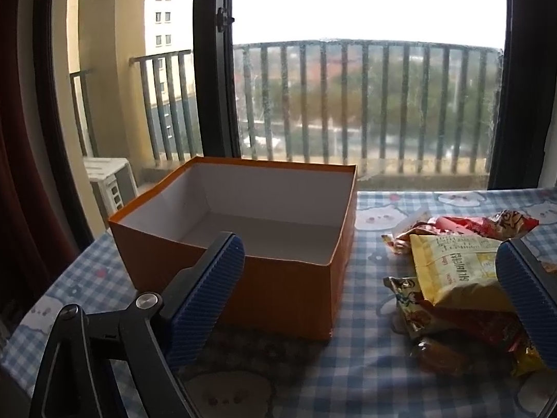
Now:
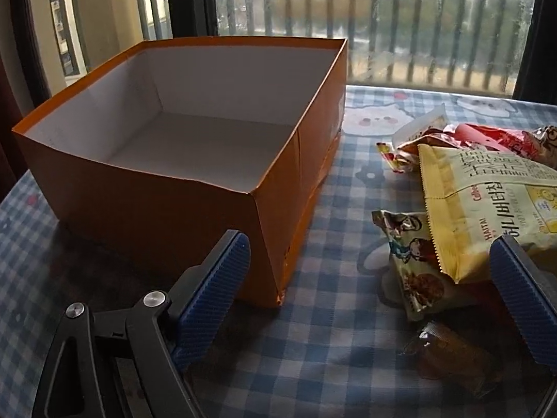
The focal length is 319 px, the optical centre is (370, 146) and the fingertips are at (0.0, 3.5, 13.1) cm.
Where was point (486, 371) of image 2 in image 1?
[462, 364]
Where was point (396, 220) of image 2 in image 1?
[398, 282]
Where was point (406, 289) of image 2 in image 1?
[408, 319]
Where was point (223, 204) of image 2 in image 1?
[310, 275]
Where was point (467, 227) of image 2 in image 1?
[439, 279]
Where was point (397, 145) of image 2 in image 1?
[395, 236]
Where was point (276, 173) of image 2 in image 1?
[336, 256]
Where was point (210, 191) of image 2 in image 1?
[302, 266]
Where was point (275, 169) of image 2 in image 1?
[336, 254]
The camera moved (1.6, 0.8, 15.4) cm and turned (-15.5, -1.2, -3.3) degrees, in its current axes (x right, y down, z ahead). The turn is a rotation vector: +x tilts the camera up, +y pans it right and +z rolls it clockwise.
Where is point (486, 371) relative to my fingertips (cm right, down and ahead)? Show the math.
Same point in image 1: (462, 364)
Lens distortion: too large to triangulate
Depth by eye ≈ 15.5 cm
Right of the camera ≈ 7.4 cm
Down from the camera ≈ 14.2 cm
Offset = (right, down, depth) − fingertips = (7.4, 14.2, 15.5) − (0.0, 3.5, 13.1) = (7.4, 10.7, 2.4) cm
If I closed now, would that point be between the fingertips? no
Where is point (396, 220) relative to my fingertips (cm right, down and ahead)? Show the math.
Same point in image 1: (398, 282)
Lens distortion: too large to triangulate
Depth by eye ≈ 24.1 cm
Right of the camera = (x − centre x) × depth ÷ focal length = (396 − 370) × 24.1 ÷ 319 = 2.0 cm
Down from the camera = (y − centre y) × depth ÷ focal length = (220 − 146) × 24.1 ÷ 319 = 5.6 cm
Offset = (right, down, depth) − fingertips = (2.0, 5.6, 24.1) − (0.0, 3.5, 13.1) = (2.0, 2.1, 11.0) cm
If I closed now, would that point be between the fingertips? no
